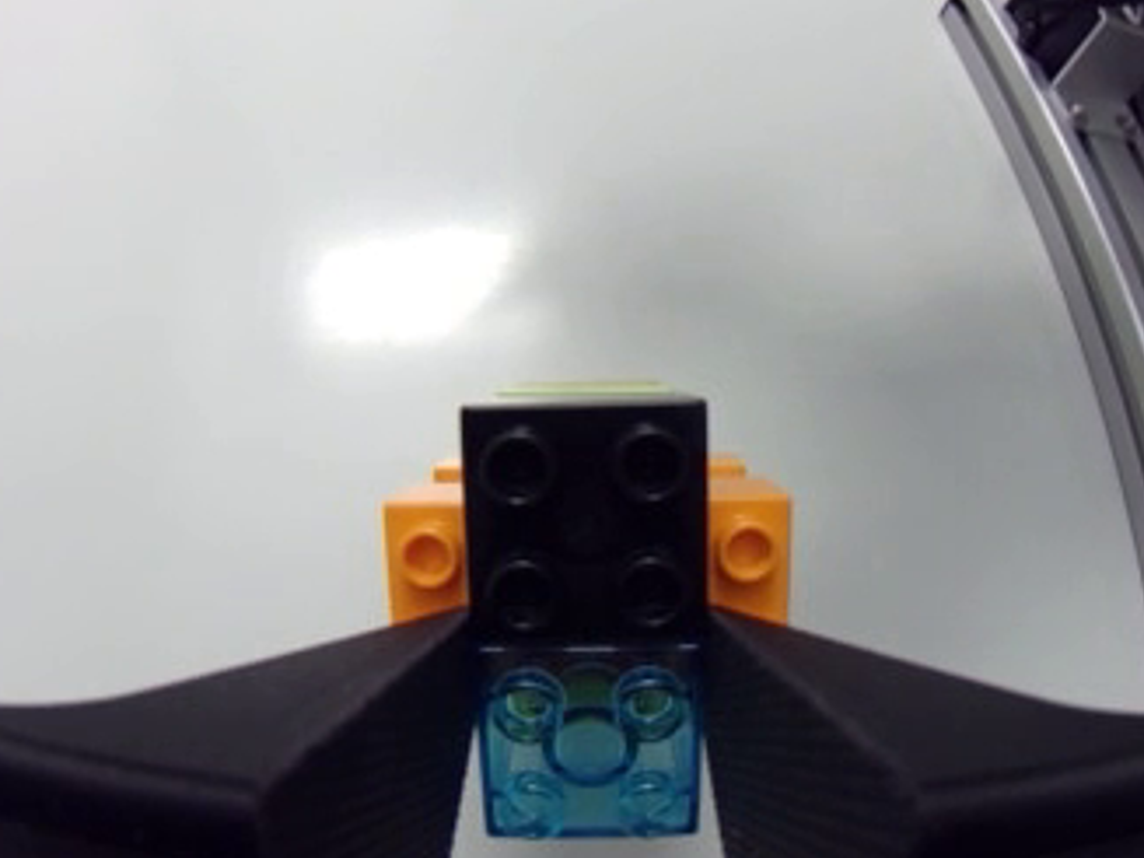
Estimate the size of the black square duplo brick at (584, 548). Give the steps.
Actual size ≈ 3.3 cm
Edges: (584, 400), (584, 642)
Size in pixels = 642 − 400 = 242 px
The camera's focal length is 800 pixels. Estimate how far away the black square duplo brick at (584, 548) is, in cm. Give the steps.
Depth = focal length × actual size / size in pixels = 800 × 3.3 / 242 = 10.9 cm
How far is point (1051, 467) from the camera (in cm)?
29.1
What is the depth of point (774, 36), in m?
0.36
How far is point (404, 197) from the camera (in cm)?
29.9
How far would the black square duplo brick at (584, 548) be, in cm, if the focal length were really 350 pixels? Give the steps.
Depth = focal length × actual size / size in pixels = 350 × 3.3 / 242 = 4.8 cm
